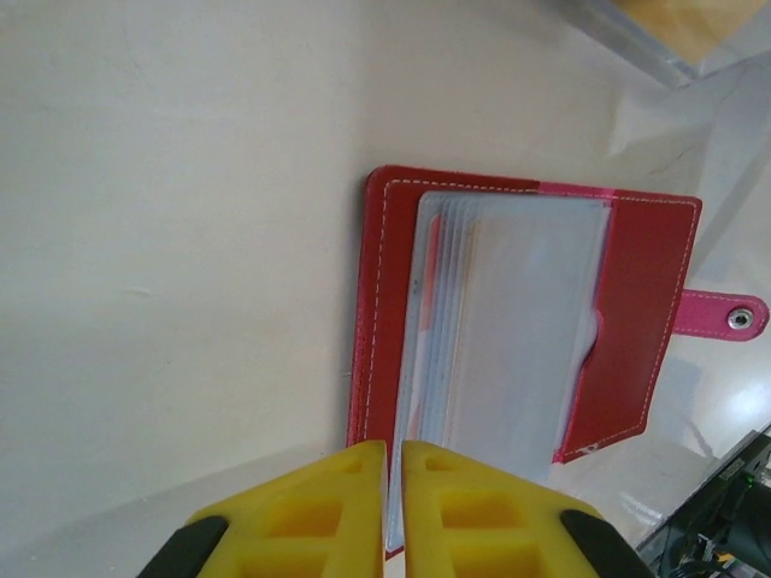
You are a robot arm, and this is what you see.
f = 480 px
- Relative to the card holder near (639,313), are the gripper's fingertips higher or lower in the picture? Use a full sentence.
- The gripper's fingertips are lower in the picture.
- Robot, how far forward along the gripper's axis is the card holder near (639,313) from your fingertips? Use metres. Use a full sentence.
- Only counting the approach direction, the card holder near (639,313) is forward of the fingertip plane by 0.090 meters.
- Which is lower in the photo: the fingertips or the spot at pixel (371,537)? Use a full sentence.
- The spot at pixel (371,537) is lower in the photo.
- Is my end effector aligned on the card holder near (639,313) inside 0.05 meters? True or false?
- false
